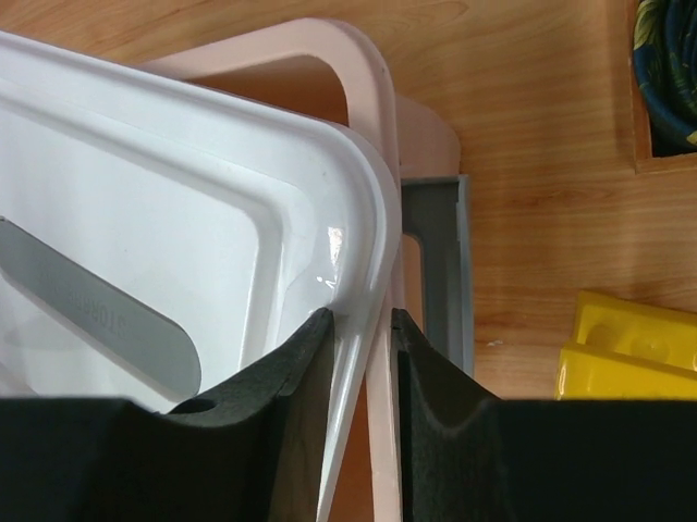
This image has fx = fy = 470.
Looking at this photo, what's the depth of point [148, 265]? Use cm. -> About 19.6 cm.
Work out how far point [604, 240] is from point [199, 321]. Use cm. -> Approximately 20.8 cm.
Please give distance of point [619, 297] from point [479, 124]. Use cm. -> roughly 12.6 cm
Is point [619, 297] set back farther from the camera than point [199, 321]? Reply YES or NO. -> YES.
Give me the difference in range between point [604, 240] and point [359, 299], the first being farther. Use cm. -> Just about 9.9 cm.
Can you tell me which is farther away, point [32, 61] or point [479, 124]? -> Point [479, 124], it's more distant.
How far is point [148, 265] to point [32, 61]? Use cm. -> Straight line: 10.9 cm.
